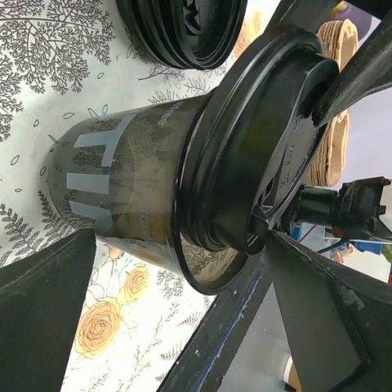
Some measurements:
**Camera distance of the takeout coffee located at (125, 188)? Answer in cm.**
12.5 cm

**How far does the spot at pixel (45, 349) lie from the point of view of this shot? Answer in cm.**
9.7 cm

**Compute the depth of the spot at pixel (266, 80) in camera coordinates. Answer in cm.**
10.5 cm

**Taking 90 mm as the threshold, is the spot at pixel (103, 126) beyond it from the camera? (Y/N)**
Y

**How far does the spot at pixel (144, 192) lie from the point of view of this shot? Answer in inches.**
4.6 in

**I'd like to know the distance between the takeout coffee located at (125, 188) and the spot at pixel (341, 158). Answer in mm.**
458 mm

